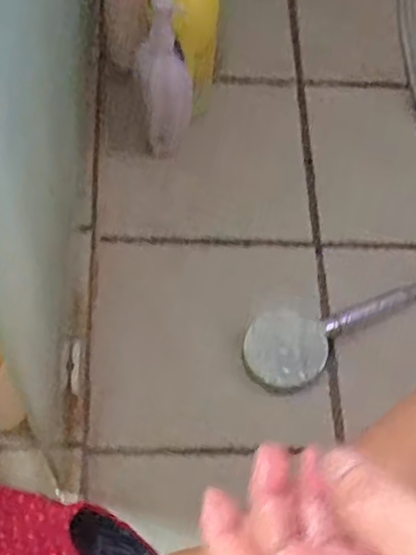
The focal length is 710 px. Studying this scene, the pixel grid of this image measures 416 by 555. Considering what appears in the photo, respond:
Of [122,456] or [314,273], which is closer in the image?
[122,456]

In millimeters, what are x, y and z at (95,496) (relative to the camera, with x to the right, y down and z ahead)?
(-122, 237, 734)

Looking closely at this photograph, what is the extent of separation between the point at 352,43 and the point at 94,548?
0.923 m

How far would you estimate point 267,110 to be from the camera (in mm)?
1076

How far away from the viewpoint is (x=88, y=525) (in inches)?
24.76

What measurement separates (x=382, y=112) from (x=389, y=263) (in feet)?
0.947

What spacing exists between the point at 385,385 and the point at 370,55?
0.542 m

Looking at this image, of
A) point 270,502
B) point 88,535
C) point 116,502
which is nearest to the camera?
point 270,502

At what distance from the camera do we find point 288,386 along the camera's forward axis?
32.11 inches

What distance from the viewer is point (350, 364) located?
3.666ft

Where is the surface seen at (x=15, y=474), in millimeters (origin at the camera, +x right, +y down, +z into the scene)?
(-205, 208, 720)

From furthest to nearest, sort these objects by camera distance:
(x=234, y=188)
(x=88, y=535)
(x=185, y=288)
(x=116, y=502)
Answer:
(x=234, y=188), (x=185, y=288), (x=116, y=502), (x=88, y=535)

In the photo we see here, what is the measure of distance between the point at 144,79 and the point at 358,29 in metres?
0.437

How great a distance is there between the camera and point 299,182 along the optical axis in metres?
1.086

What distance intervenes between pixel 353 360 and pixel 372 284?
17.2 centimetres

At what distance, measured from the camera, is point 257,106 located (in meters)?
1.061

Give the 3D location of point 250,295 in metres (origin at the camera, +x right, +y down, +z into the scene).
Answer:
(0.055, 0.027, 0.933)

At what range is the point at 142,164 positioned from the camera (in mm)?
1021

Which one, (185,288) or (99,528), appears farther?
(185,288)

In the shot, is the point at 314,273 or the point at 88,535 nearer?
the point at 88,535

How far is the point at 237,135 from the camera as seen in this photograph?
1.051 m

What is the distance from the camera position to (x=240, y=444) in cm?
79.6

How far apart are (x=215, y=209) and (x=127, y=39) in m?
0.275
